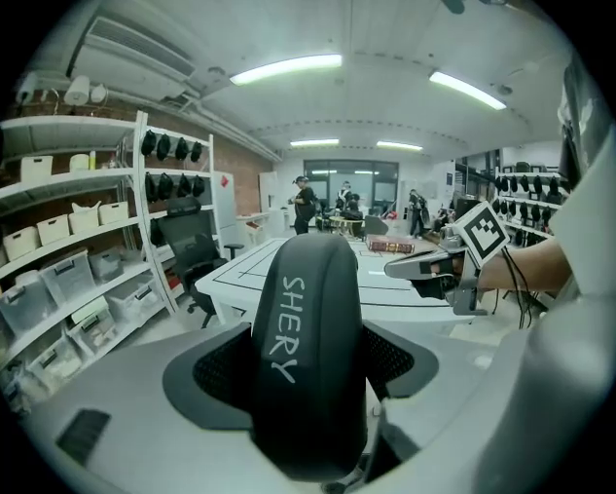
Compared with the table at <246, 275>, is the case at <390, 246> closer to the camera?
Answer:
no
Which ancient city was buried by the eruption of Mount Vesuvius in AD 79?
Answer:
Pompeii was buried by the eruption of Mount Vesuvius in AD 79.
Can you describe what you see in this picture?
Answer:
A fisheye view of a busy workroom shows shelves of bins and dark items along the sides, a white table in the middle, an office chair, and a few people in the background.
Who is nearer to the camera, the spot at <194, 145> or the spot at <306, 318>?
Answer:
the spot at <306, 318>
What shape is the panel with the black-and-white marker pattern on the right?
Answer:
The marker panel is square.
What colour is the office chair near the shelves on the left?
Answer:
The office chair is black.
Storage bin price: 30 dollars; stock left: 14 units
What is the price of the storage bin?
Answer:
30 dollars
